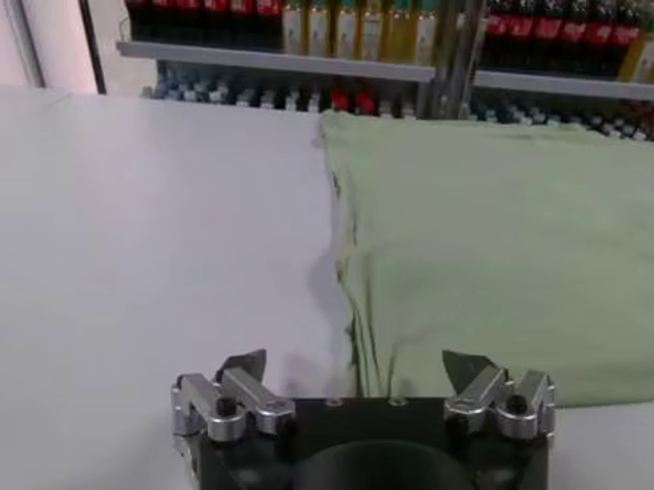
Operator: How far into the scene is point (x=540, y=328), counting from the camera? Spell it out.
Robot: twenty-nine centimetres
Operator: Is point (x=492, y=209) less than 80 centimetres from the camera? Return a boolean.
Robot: true
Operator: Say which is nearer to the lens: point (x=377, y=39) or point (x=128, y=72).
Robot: point (x=377, y=39)
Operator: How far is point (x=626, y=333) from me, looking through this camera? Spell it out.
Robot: twenty-nine centimetres
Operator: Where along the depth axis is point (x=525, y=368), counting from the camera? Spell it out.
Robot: twenty-six centimetres
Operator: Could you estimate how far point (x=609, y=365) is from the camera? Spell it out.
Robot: twenty-seven centimetres
